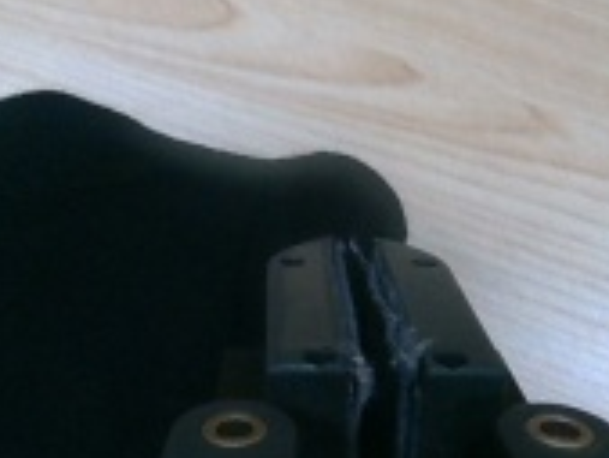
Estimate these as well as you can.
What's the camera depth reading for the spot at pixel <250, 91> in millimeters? 200 millimeters
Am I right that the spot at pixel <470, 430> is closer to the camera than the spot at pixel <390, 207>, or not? yes
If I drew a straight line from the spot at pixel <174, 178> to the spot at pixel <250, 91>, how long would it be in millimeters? 35 millimeters
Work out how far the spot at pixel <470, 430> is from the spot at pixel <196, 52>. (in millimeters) 150 millimeters
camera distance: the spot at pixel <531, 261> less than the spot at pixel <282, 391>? no
